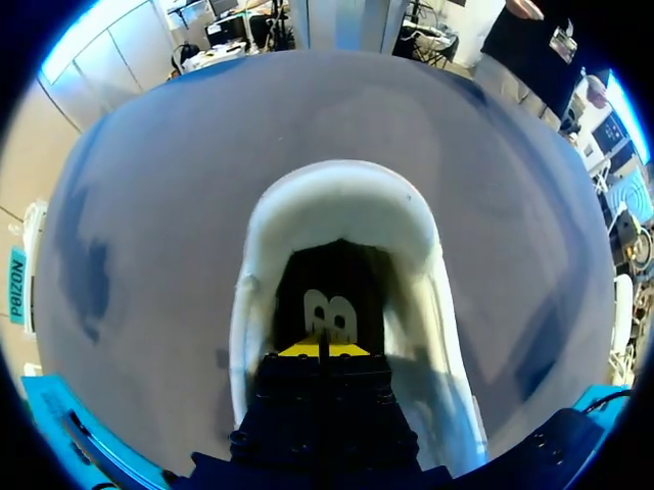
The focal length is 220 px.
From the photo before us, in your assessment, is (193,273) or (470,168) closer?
(193,273)

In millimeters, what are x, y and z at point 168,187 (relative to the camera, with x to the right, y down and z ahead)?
(-166, -66, 177)

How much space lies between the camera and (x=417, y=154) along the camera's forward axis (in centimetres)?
18.6

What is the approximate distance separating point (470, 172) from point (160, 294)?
0.329m

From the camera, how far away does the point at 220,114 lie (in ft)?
0.667

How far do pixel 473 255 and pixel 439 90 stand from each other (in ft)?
0.850

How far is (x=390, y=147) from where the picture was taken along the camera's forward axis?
0.187m

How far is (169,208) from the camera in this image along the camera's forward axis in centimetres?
17.0

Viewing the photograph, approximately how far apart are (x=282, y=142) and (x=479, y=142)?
24.1 centimetres

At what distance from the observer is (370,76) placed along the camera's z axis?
22.5cm

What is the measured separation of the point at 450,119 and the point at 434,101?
0.127ft

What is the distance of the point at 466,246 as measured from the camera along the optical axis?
161 mm

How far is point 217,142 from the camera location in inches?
7.49

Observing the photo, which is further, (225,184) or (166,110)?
(166,110)

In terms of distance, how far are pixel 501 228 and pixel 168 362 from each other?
34.3 cm

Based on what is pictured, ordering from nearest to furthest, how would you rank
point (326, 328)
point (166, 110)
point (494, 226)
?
point (326, 328), point (494, 226), point (166, 110)

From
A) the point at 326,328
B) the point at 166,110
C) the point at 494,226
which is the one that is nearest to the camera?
the point at 326,328

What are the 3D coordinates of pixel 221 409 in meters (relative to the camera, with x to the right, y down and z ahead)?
(-0.085, 0.131, 0.125)

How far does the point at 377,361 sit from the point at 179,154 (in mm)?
267

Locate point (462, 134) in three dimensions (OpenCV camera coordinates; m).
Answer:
(0.170, -0.143, 0.199)

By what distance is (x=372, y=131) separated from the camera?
19.2 cm

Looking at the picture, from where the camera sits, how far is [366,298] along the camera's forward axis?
0.336ft

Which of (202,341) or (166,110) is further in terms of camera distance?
(166,110)
